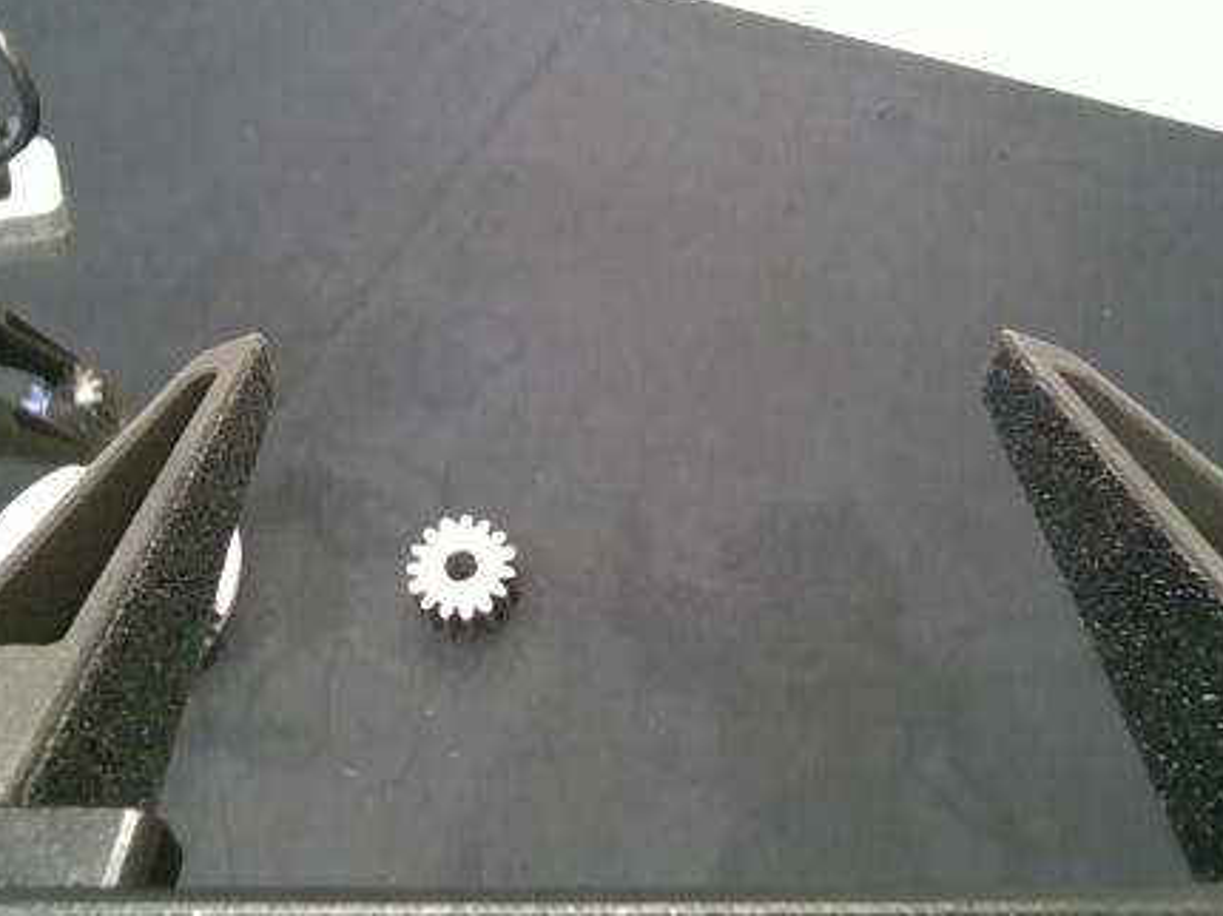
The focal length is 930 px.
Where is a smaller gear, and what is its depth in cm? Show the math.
Position in the image: (465, 578)
Opposite edges: (455, 520), (470, 627)
Size in the image = √((470 − 455)² + (627 − 520)²) = 108 px
Physical size ≈ 5.2 cm
Depth = focal length × physical size / size in the image = 930 × 5.2 / 108 = 44.8 cm
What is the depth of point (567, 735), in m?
0.418
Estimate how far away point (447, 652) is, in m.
0.441
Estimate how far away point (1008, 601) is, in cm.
44.4
